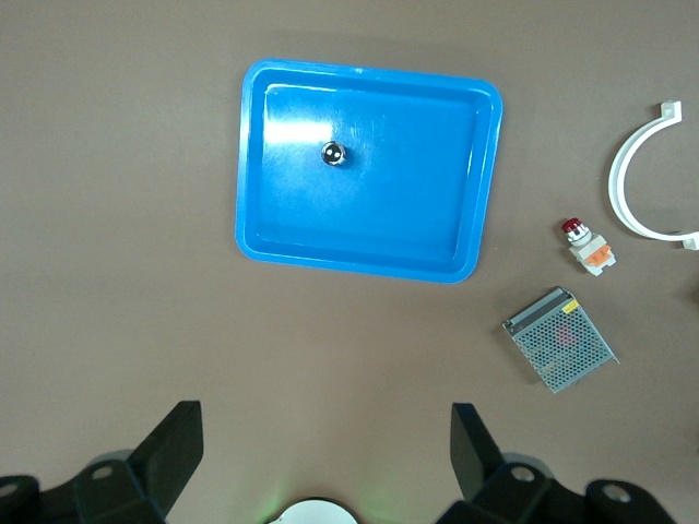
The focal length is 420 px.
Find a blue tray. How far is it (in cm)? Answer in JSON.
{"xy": [399, 210], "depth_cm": 59.2}
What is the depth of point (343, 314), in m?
0.631
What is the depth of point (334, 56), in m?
0.555
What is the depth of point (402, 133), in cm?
57.0
